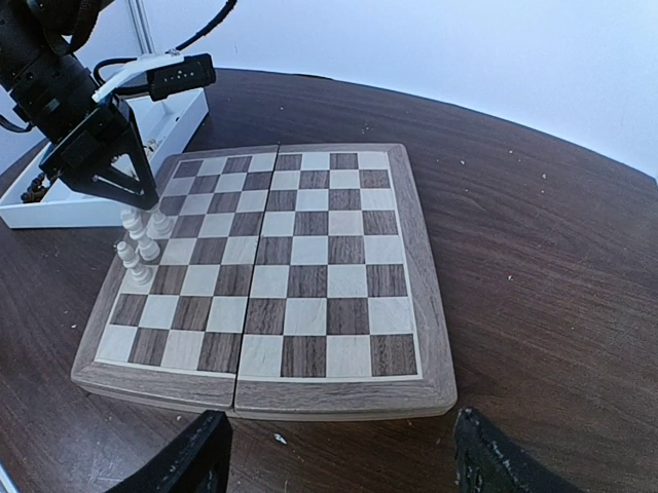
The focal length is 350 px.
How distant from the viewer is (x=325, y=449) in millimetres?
202

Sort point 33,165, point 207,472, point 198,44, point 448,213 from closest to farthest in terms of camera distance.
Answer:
point 207,472 → point 448,213 → point 33,165 → point 198,44

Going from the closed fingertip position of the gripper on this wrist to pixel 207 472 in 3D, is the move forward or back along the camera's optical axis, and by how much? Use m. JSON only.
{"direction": "back", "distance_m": 0.017}

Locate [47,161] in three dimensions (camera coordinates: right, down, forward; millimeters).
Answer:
(-192, -55, 175)

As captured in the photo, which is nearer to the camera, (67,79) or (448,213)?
(67,79)

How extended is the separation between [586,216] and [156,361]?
1.503 feet

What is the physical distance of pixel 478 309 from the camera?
269mm

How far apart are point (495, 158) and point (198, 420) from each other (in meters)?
0.438

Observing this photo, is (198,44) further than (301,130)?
Yes

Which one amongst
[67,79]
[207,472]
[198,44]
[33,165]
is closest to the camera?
[207,472]

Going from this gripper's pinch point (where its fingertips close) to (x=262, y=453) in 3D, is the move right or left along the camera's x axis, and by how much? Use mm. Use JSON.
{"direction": "left", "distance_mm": 49}

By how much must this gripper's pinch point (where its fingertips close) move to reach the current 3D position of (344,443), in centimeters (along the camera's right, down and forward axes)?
(0.6, 7.7, 11.3)

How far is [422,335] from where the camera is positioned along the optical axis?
230mm

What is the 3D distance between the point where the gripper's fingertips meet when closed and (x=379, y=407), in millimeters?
119

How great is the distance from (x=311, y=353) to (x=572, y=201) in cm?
35.4

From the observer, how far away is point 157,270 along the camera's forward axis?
27.2 centimetres

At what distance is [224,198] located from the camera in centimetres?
33.0

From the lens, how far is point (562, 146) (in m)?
0.439

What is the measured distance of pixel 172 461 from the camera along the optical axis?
62 millimetres

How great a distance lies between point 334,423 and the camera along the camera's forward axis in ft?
0.703

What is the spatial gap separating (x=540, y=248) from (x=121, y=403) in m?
0.402

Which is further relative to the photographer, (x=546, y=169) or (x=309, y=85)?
(x=309, y=85)

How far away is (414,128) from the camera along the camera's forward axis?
45.6 cm

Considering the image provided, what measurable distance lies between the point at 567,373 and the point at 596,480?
9.2cm

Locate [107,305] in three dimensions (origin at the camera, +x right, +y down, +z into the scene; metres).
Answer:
(-0.191, 0.053, 0.249)

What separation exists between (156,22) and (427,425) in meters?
0.963

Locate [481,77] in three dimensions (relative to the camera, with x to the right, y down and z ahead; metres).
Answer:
(0.236, -0.265, 0.480)
